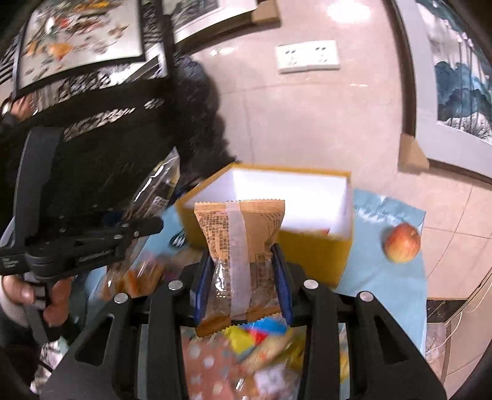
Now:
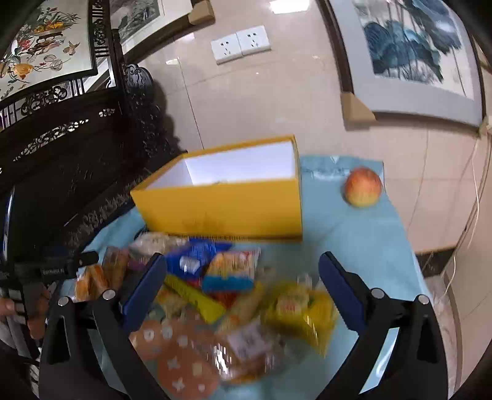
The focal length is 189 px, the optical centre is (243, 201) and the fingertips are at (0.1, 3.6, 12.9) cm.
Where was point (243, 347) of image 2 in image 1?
[266, 384]
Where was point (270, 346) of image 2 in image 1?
[287, 385]
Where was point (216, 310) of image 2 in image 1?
[245, 342]
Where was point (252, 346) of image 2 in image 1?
[274, 384]
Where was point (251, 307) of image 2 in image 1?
[280, 349]
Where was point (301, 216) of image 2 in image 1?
[342, 270]
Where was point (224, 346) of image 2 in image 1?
[248, 378]
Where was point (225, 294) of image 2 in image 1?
[257, 331]
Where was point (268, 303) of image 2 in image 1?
[295, 348]
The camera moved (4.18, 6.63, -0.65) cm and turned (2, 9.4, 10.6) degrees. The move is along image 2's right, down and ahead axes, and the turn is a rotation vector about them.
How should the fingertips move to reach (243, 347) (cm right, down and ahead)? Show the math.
In image 1: (266, 384)
Lens distortion: too large to triangulate
Estimated depth ≈ 14.1 cm
Right of the camera ≈ 0.0 cm
Down from the camera ≈ 13.9 cm
From the fingertips = (right, down, depth) - fingertips = (0.0, 13.9, 14.1) - (0.1, 3.6, 12.9) = (-0.1, 10.3, 1.2) cm
Is that point where the fingertips would close? no
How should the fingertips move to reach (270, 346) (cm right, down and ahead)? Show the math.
In image 1: (287, 385)
Lens distortion: too large to triangulate
Estimated depth ≈ 14.5 cm
Right of the camera ≈ 2.6 cm
Down from the camera ≈ 14.2 cm
From the fingertips = (right, down, depth) - fingertips = (2.6, 14.2, 14.5) - (0.1, 3.6, 12.9) = (2.5, 10.6, 1.6) cm
Is that point where the fingertips would close? no
